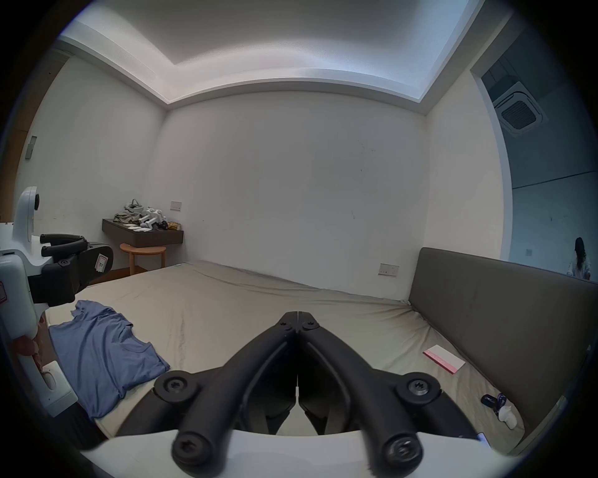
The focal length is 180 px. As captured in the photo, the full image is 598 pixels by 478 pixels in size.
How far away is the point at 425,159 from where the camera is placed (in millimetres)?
1263

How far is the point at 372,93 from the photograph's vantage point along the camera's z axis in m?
1.208

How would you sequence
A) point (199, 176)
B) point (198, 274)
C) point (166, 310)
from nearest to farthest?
point (166, 310), point (198, 274), point (199, 176)

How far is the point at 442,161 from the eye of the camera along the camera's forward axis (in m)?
1.046

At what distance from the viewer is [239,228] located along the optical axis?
4.991 feet

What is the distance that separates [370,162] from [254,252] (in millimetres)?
1279

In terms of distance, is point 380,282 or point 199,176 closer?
point 380,282

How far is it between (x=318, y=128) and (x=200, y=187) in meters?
1.285

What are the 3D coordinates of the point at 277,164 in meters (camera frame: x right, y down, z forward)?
(-0.193, -0.658, 1.448)

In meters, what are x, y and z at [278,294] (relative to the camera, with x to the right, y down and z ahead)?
(-0.144, 0.380, 1.161)

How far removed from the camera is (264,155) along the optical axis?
1.460 meters

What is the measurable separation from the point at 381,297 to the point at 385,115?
1694 millimetres

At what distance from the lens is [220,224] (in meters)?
1.546

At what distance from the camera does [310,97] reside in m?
1.377

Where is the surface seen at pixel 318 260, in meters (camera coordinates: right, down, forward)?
(0.155, 0.178, 1.440)

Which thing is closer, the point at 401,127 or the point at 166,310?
the point at 166,310

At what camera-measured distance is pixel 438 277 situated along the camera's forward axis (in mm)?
944

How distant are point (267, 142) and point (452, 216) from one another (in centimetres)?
163.7

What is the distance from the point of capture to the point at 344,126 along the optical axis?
1.353m

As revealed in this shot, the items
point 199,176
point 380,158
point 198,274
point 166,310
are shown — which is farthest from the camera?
point 199,176

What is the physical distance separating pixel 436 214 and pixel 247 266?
1.689 metres

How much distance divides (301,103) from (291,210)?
1.097 m

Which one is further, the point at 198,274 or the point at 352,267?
the point at 352,267
